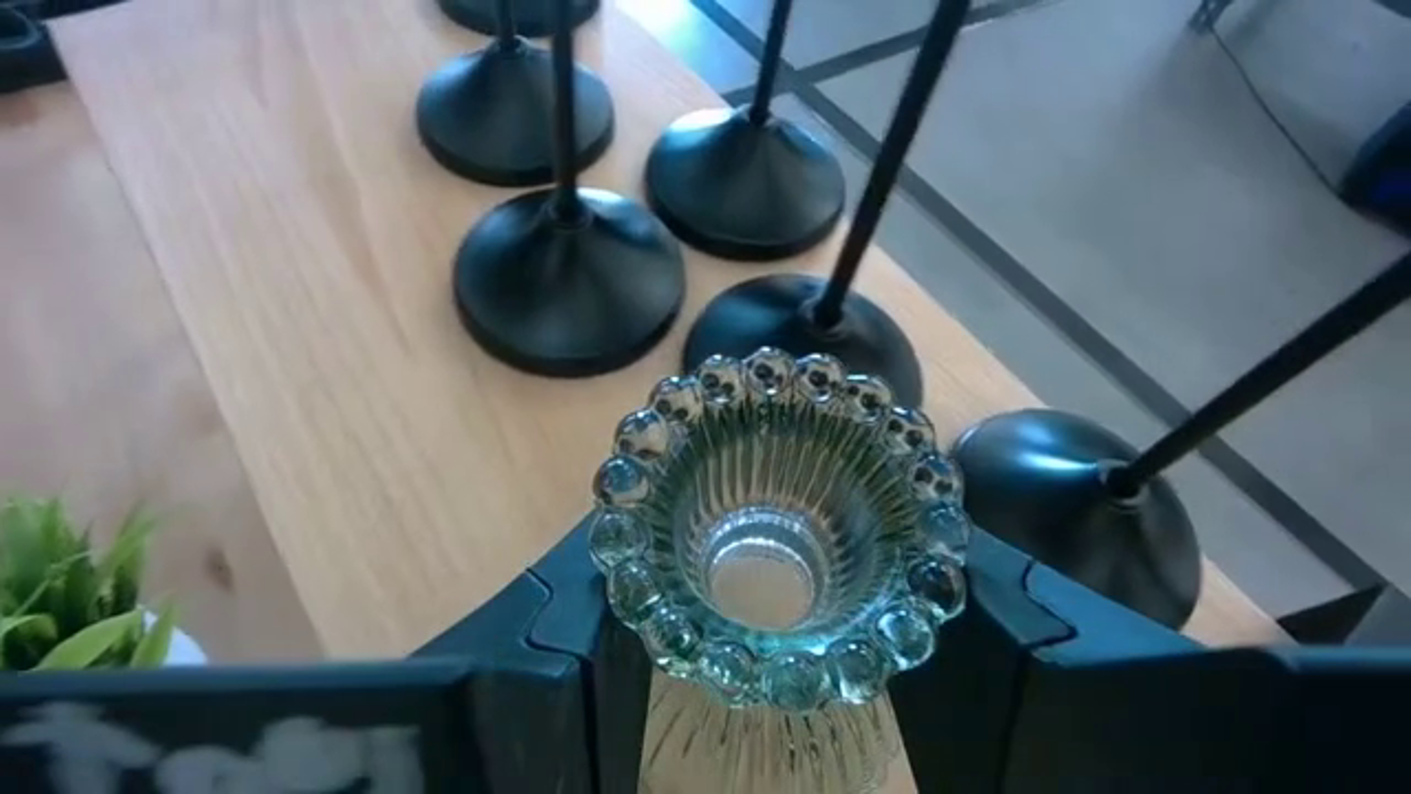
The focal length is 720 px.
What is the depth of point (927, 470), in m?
0.082
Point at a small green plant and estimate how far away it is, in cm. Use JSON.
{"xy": [76, 627], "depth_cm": 19.9}
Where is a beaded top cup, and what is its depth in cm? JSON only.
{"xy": [781, 532], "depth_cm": 9.6}
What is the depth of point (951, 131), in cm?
193.9
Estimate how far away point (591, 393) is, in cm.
19.9
